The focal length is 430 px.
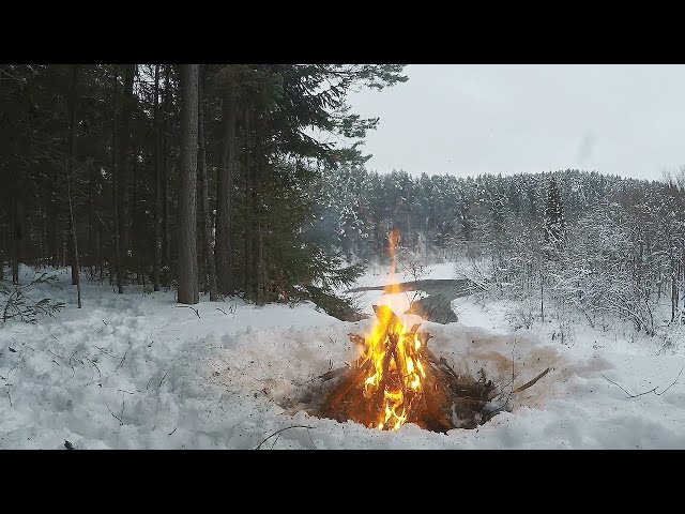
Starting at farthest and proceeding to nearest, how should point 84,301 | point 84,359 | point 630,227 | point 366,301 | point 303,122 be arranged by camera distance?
point 630,227, point 366,301, point 303,122, point 84,301, point 84,359

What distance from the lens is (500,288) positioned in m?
36.5

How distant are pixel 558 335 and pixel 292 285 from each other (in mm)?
8841

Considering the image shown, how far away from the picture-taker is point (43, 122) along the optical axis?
1363 centimetres

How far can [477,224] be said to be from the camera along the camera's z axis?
53062mm

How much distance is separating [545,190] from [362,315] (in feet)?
158

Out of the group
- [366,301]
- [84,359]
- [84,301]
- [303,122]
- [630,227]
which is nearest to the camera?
[84,359]

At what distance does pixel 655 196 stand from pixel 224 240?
32920 mm

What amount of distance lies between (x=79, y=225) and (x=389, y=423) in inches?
896

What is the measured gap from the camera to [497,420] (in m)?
3.66

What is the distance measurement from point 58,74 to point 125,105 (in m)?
1.97

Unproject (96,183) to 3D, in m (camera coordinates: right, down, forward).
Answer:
(-9.69, -2.89, 17.09)

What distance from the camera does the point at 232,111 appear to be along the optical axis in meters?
12.9

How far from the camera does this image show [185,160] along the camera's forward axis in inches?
407

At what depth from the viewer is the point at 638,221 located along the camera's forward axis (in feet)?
105

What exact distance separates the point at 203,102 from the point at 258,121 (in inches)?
67.9

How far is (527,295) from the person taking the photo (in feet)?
112

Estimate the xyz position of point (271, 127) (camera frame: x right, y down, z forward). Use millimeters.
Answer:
(-2339, -4238, 14242)

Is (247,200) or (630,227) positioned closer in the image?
(247,200)

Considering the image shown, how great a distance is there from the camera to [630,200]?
35.2m

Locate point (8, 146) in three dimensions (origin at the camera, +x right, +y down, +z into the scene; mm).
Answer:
(-9230, -3057, 11961)

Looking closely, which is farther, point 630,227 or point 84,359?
point 630,227

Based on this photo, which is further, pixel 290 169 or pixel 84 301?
pixel 290 169
